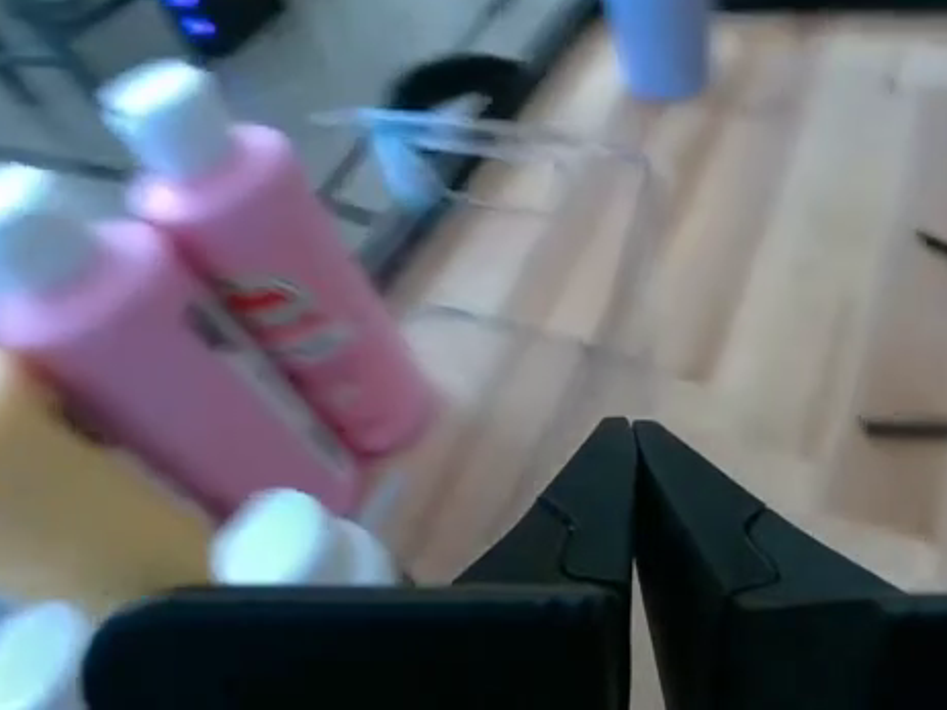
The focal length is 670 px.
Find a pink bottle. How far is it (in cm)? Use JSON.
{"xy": [223, 195], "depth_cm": 19.5}
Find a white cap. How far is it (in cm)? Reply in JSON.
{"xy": [164, 107], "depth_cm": 18.1}
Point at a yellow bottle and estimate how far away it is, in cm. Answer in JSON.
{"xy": [46, 522], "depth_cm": 17.0}
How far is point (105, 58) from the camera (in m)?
2.973
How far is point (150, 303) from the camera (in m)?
0.182
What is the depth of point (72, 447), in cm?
17.9
